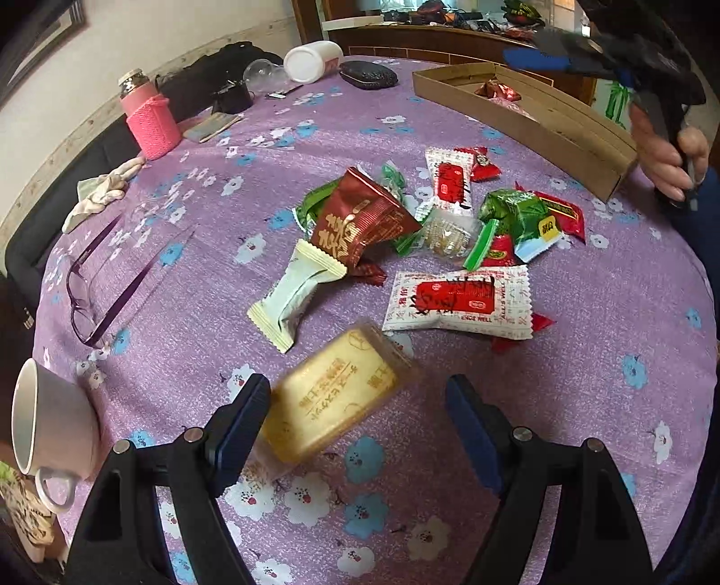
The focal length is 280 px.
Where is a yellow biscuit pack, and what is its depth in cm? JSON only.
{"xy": [333, 396], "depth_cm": 11.2}
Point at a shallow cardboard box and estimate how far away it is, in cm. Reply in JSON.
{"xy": [531, 122], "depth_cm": 19.2}
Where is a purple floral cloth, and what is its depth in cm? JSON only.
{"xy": [585, 405], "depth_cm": 10.0}
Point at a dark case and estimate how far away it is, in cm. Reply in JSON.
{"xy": [369, 74], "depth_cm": 31.1}
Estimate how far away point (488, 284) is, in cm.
12.2
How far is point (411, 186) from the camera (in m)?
0.195
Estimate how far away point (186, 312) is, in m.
0.162
